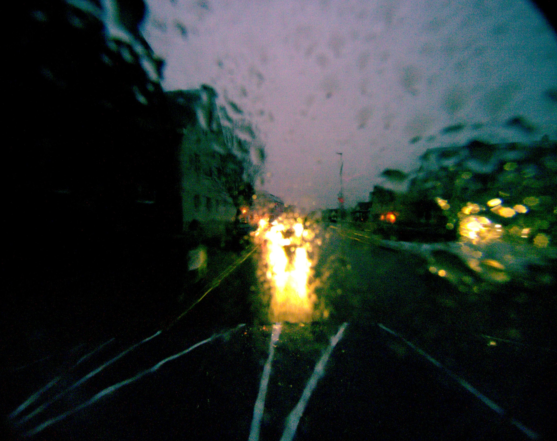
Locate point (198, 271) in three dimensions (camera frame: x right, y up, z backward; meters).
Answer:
(-1.70, -1.08, -4.17)

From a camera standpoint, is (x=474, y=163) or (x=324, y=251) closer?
(x=324, y=251)

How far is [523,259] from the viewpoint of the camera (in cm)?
727

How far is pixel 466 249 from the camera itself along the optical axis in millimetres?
10222

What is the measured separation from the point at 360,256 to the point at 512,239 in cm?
1373

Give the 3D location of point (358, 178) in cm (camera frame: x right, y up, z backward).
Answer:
(815, 432, -2052)

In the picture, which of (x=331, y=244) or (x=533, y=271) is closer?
(x=533, y=271)

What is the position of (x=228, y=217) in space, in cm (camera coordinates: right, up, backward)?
(-630, 32, -2489)

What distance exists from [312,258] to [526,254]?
8806 mm

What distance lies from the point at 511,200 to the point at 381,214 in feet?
140

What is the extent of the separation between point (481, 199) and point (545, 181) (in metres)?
4.80

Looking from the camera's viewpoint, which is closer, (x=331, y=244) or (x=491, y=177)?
(x=331, y=244)

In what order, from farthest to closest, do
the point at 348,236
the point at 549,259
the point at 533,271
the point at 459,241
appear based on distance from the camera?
the point at 348,236
the point at 459,241
the point at 549,259
the point at 533,271

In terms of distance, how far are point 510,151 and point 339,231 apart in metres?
20.3

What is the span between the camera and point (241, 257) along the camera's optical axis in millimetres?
9286

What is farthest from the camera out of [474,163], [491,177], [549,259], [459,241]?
[474,163]

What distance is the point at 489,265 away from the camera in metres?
6.29

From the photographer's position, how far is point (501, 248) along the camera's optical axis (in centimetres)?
961

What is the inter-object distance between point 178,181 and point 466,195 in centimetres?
3224

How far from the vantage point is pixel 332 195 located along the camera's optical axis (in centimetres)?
2166

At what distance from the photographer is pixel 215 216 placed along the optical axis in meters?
17.4

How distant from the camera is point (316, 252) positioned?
32.8 feet

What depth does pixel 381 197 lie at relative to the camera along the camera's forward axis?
63.1m
